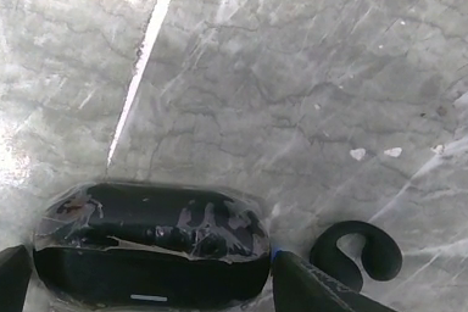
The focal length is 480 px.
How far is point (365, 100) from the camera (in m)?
0.14
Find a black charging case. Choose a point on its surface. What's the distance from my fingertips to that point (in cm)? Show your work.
Where the fingertips would meet: at (148, 258), depth ~ 14.9 cm
Black charging case: at (118, 246), depth ~ 12.5 cm
Forward = object depth - fingertip depth = 12.5 - 14.9 = -2.4 cm
Right of the fingertips ~ -0.7 cm
Down from the fingertips ~ -0.6 cm
Straight-line distance = sqrt(forward**2 + right**2 + down**2) = sqrt((-2.4)**2 + (-0.7)**2 + (-0.6)**2) = 2.6 cm
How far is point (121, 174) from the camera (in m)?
0.14
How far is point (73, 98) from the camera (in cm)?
13.7
